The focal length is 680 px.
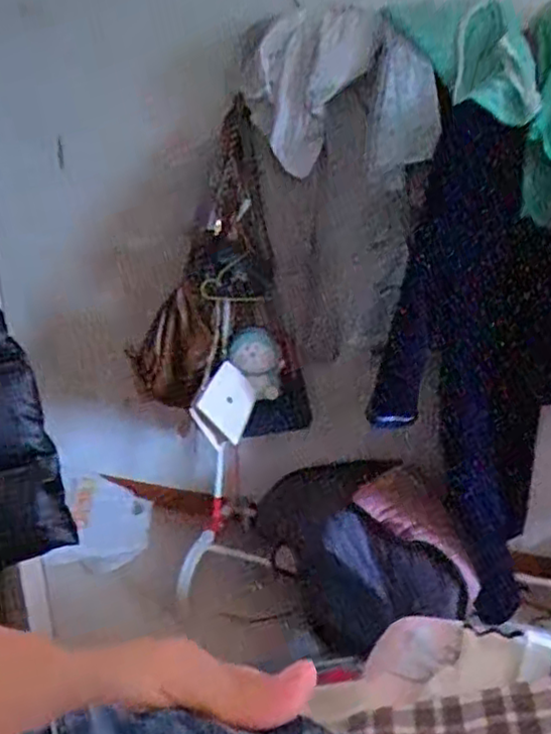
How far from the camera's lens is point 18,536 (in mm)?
938

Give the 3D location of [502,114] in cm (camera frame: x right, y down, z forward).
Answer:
(46.7, -52.0, 141.3)

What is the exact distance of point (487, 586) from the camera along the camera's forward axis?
6.356 ft

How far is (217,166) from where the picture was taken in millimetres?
1742

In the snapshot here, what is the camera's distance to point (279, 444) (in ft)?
6.128

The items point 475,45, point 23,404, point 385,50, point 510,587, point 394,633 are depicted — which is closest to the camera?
point 23,404

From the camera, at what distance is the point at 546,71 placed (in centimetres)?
137.7

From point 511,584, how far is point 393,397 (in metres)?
0.651

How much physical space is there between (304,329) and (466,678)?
42.03 inches

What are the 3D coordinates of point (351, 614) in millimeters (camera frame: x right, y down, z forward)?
(181, 592, 1612)

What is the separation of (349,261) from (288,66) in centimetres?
49.7

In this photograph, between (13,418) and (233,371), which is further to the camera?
(233,371)

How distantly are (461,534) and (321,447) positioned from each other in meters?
0.483

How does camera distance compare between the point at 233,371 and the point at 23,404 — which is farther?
the point at 233,371

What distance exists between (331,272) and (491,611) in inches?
41.94

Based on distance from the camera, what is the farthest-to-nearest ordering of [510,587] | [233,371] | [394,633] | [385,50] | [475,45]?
[510,587] → [233,371] → [385,50] → [475,45] → [394,633]

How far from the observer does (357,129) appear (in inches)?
66.32

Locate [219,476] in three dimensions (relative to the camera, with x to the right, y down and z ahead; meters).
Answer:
(-0.160, 0.310, 1.919)

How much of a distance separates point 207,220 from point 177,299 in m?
0.227

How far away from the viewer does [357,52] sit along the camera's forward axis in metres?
1.601

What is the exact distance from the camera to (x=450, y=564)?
1.535m

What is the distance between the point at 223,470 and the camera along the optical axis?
190.4 centimetres
